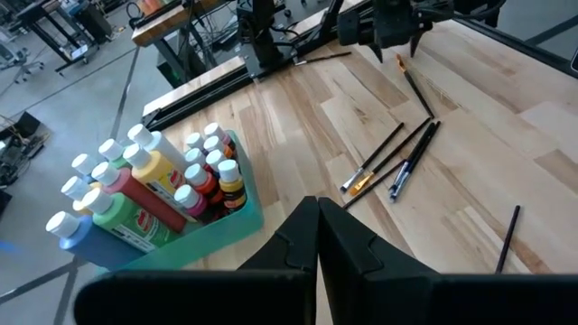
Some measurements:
The white cap at <63, 224> measures 3.2 cm across.
The pink paint bottle at <193, 201> has a depth from the camera of 40.9 cm.
